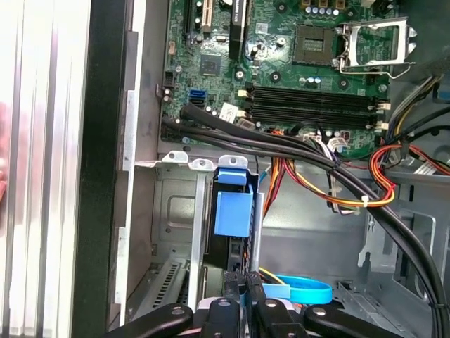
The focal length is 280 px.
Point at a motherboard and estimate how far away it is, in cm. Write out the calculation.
Position in the image: (255, 63)
Endpoints: (165, 63), (388, 80)
Apparent span = sqrt((388 - 165)**2 + (80 - 63)**2) = 224 px
Actual span ~ 24.6 cm
Distance = focal length * actual span / apparent span = 280 * 24.6 / 224 = 30.8 cm
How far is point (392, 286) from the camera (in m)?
0.274
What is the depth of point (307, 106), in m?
0.301
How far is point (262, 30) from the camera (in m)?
0.303
